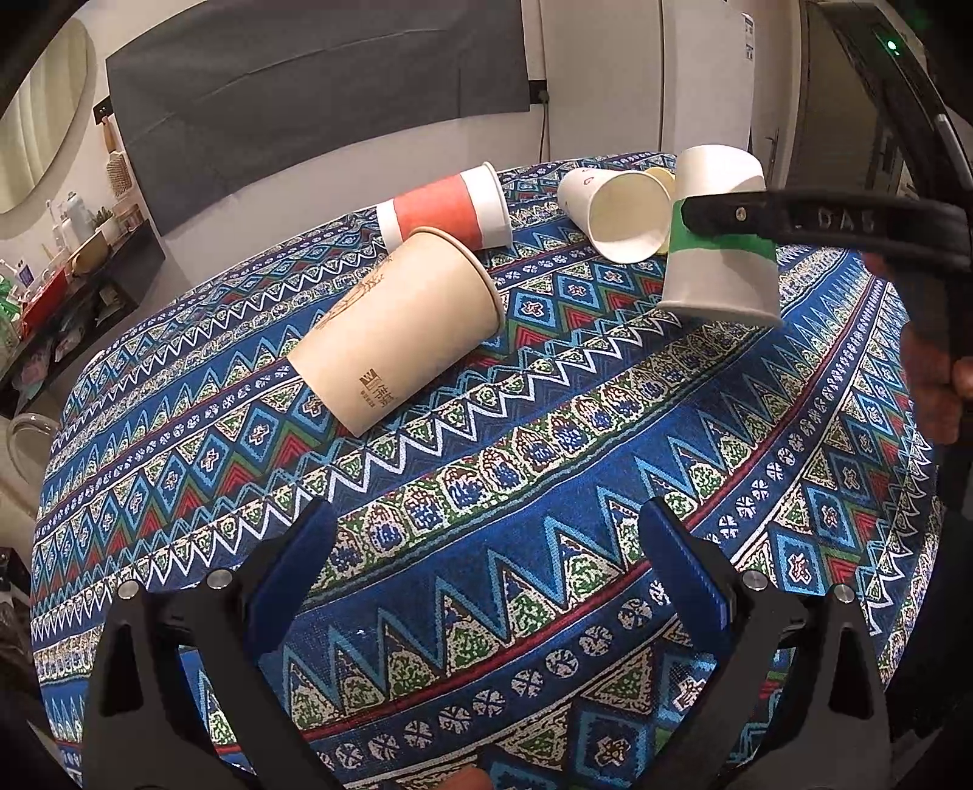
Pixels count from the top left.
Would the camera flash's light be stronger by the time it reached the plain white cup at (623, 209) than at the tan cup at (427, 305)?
no

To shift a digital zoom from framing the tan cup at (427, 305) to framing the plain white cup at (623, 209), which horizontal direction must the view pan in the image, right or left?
right

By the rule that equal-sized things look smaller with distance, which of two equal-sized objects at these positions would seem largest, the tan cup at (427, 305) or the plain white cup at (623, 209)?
the tan cup

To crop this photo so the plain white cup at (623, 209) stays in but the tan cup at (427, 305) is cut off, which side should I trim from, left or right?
left

